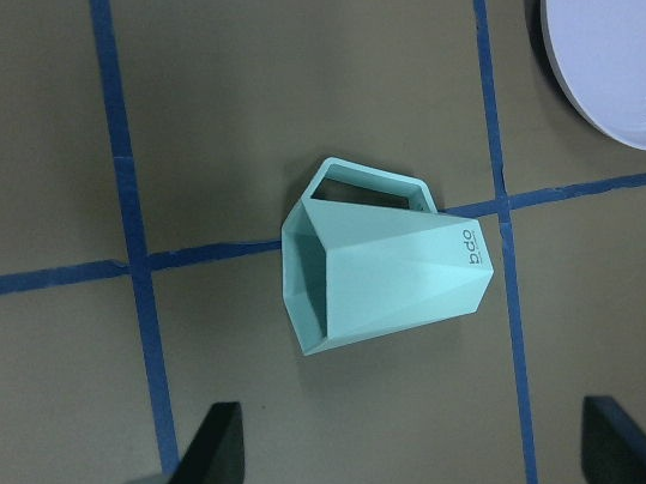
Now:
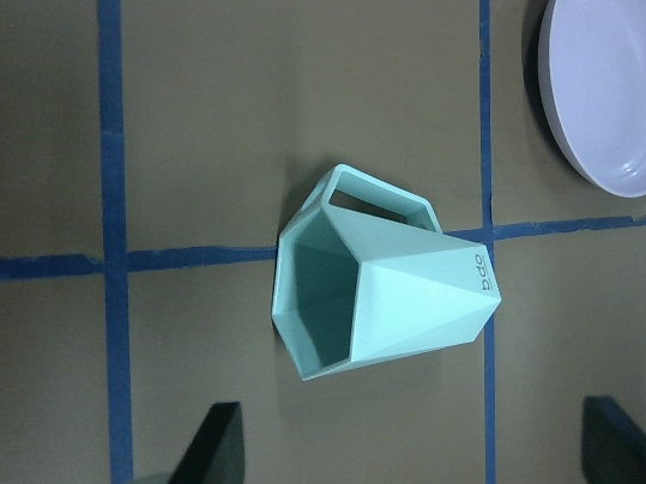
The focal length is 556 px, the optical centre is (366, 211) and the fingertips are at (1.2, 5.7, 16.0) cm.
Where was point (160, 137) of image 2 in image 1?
[164, 154]
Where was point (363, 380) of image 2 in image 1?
[380, 352]
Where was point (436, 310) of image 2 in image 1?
[417, 287]
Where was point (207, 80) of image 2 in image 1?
[201, 98]
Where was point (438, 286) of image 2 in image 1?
[415, 264]
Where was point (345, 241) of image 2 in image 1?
[317, 231]
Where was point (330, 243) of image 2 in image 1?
[313, 233]
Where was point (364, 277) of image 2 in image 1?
[332, 263]
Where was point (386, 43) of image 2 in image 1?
[372, 33]
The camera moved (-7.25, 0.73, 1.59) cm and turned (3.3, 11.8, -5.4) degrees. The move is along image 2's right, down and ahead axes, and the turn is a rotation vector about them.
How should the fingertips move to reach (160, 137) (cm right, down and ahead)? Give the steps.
Same point in image 1: (164, 154)
Lens distortion: small
Corrected for the turn = (164, 154) rotated by (-3.3, -11.8, 5.4) degrees = (29, 156)
Shift in x = 29 - 160 = -131 px
Pixels from centre = 29 - 366 = -337 px
Depth = (focal length * move right - pixels from centre * move ahead) / shift = (556 * (-7.25) - (-337) * 1.59) / (-131) = (-4031 - (-535.83)) / (-131) = -3495.17 / (-131) = 26.7 cm
Right of the camera = (x - centre x) * depth / focal length = (160 - 366) * 26.7 / 556 = -9.9 cm
Down from the camera = (y - centre y) * depth / focal length = (137 - 211) * 26.7 / 556 = -3.6 cm
Offset = (right, down, depth) - fingertips = (-9.9, -3.6, 26.7) - (1.2, 5.7, 16.0) = (-11.1, -9.3, 10.7) cm
Between the fingers? no
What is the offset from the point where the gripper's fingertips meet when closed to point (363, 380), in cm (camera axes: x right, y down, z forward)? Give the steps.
Same point in image 1: (380, 352)
Lens distortion: small
Corrected for the turn = (380, 352) rotated by (-3.3, -11.8, 5.4) degrees = (248, 385)
Shift in x = 248 - 363 = -115 px
Pixels from centre = 248 - 366 = -118 px
Depth = (focal length * move right - pixels from centre * move ahead) / shift = (556 * (-7.25) - (-118) * 1.59) / (-115) = (-4031 - (-187.62)) / (-115) = -3843.38 / (-115) = 33.4 cm
Right of the camera = (x - centre x) * depth / focal length = (363 - 366) * 33.4 / 556 = -0.2 cm
Down from the camera = (y - centre y) * depth / focal length = (380 - 211) * 33.4 / 556 = 10.2 cm
Offset = (right, down, depth) - fingertips = (-0.2, 10.2, 33.4) - (1.2, 5.7, 16.0) = (-1.4, 4.5, 17.4) cm
Between the fingers? no
